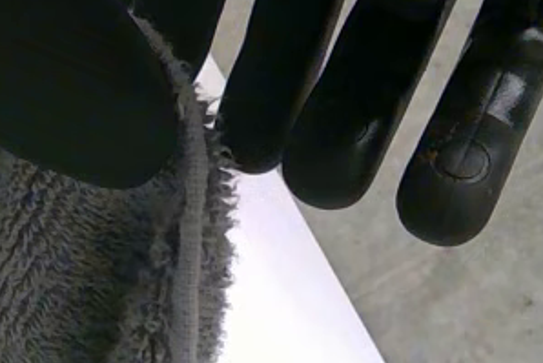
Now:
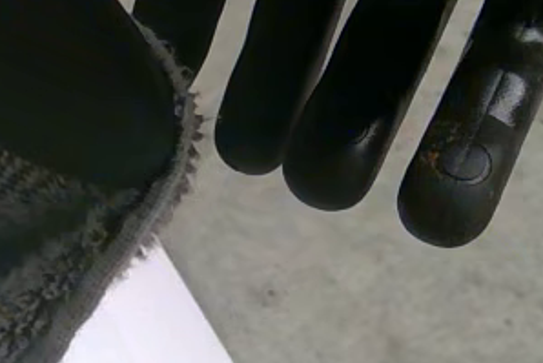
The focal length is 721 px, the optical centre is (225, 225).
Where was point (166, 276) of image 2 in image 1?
out of view
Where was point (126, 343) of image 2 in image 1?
out of view
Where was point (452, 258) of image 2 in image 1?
out of view
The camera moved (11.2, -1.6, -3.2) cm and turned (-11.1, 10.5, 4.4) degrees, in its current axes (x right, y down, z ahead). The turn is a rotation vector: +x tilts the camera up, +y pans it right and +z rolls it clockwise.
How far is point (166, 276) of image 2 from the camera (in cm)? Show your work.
Same point in image 1: out of view, so can't triangulate
Depth ≈ 76.0 cm
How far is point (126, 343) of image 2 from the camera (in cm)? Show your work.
Same point in image 1: out of view, so can't triangulate
Depth ≈ 63.6 cm
